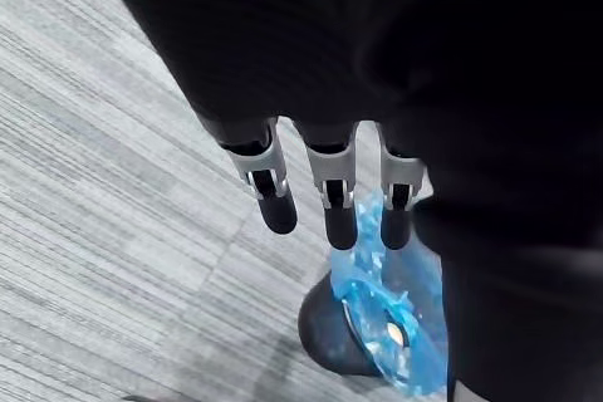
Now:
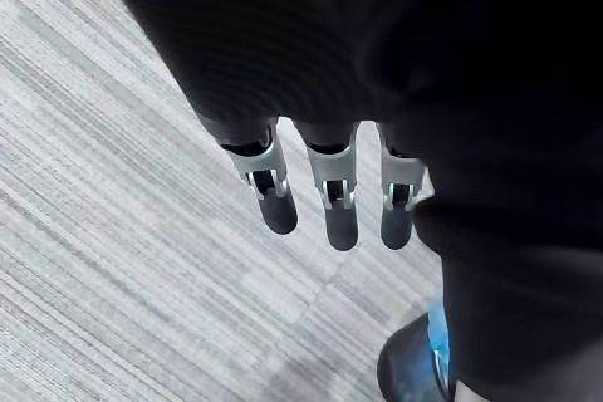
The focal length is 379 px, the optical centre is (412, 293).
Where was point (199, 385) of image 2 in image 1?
[96, 371]
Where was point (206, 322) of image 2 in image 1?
[91, 300]
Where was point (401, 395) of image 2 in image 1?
[326, 350]
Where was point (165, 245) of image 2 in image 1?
[22, 217]
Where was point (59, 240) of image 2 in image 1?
out of view
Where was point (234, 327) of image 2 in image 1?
[126, 302]
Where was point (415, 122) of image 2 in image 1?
on the gripper
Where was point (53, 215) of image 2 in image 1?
out of view
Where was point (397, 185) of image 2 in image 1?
on the gripper
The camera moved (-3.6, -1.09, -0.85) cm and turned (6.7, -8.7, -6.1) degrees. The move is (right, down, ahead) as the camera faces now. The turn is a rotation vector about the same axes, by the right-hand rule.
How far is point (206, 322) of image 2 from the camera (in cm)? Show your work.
Match in image 1: (91, 300)
Lens distortion: small
Without the rotation = (91, 300) rotated by (-6.7, 8.7, 6.1) degrees = (177, 314)
Shift in x = 177 - 206 = -29 px
Pixels from centre = 177 - 412 = -235 px
Depth = (focal length × move right - pixels from centre × move ahead) / shift = (379 × (-3.6) - (-235) × (-0.85)) / (-29) = (-1364.4 - 199.75) / (-29) = -1564.15 / (-29) = 53.9 cm
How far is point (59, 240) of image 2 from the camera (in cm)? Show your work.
Match in image 1: out of view, so can't triangulate
Depth ≈ 48.9 cm
